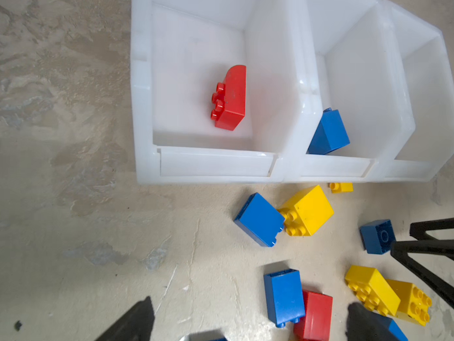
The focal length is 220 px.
Prompt: If a gradient fades the image to black at its top edge, which of the blue brick seen at (281, 282) or the small yellow brick seen at (308, 210) would be dimmed more?
Options: the small yellow brick | the blue brick
Response: the small yellow brick

Prompt: If arms enter from the left and right edges of the photo and the nearer arm always does the grasp, should the right arm take the small yellow brick seen at (308, 210)?
Options: no | yes
Response: yes

